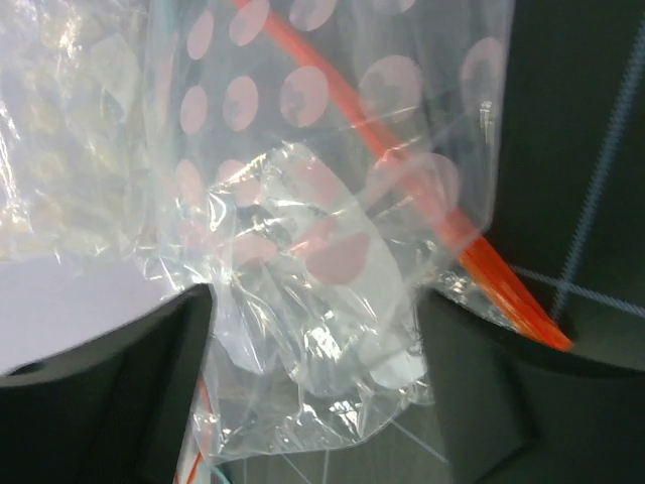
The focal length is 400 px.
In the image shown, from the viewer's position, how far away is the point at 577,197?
0.431 feet

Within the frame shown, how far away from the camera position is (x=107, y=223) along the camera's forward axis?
0.368 m

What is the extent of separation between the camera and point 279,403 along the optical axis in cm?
25.5

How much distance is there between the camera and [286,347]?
0.816 ft

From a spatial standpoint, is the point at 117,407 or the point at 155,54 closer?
the point at 117,407

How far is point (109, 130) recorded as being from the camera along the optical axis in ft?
1.032

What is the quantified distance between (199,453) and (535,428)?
292mm

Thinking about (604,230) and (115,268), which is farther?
(115,268)

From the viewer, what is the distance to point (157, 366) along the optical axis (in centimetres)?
9.9

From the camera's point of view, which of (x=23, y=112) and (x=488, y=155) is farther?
(x=23, y=112)

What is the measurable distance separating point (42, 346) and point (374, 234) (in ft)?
1.254

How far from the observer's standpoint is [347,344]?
0.211 metres

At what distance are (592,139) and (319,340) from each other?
0.160m

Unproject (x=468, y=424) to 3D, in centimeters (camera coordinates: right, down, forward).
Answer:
(3.7, 4.6, 10.1)

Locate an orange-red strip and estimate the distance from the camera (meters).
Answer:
(423, 192), 0.166 meters

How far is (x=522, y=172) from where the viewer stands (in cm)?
14.3

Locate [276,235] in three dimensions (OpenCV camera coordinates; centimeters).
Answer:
(-2.6, -0.5, 22.2)

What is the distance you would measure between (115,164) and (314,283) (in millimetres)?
226
